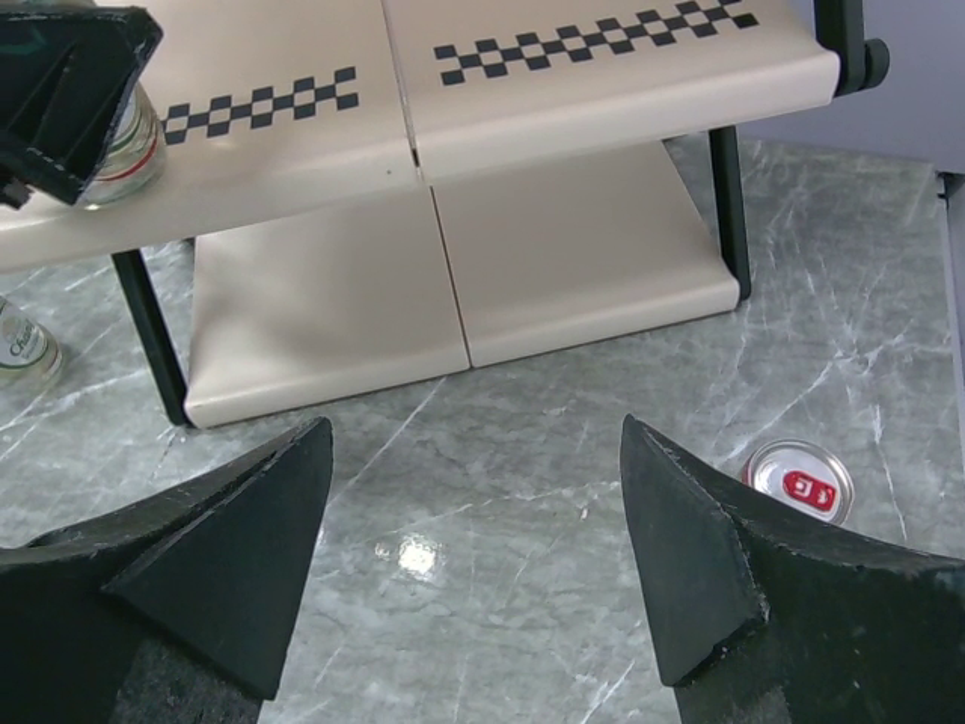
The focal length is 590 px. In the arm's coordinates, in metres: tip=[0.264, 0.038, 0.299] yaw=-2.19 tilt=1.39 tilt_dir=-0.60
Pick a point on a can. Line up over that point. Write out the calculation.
Can: at (792, 471)
Where the gripper would land: (528, 600)
Offset right in the image ~ 0.143 m
Offset up in the image ~ 0.043 m
Image right, in the arm's axes = (cos(yaw), sin(yaw)) = (cos(-2.19), sin(-2.19)) = (-0.580, -0.814)
Image up, in the arm's axes = (-sin(yaw), cos(yaw)) = (0.814, -0.580)
Move = offset right * image right + offset up * image up = 0.143 * (-0.580, -0.814) + 0.043 * (0.814, -0.580) = (-0.048, -0.141) m
New position = tip + move = (0.264, 0.038) + (-0.048, -0.141) = (0.216, -0.103) m
Length of the move = sqrt((-0.048)**2 + (-0.141)**2) = 0.149 m
Lined up already (within 0.02 m)? 0.149 >= 0.02, so no
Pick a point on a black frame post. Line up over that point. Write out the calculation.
Black frame post: at (159, 340)
Where the gripper would land: (528, 600)
Offset right in the image ~ -0.284 m
Offset up in the image ~ 0.181 m
Image right, in the arm's axes = (cos(yaw), sin(yaw)) = (cos(-2.19), sin(-2.19)) = (-0.580, -0.814)
Image up, in the arm's axes = (-sin(yaw), cos(yaw)) = (0.814, -0.580)
Move = offset right * image right + offset up * image up = -0.284 * (-0.580, -0.814) + 0.181 * (0.814, -0.580) = (0.312, 0.126) m
New position = tip + move = (0.264, 0.038) + (0.312, 0.126) = (0.576, 0.164) m
Length of the move = sqrt(0.312**2 + 0.126**2) = 0.336 m
Lined up already (within 0.02 m)? 0.336 >= 0.02, so no
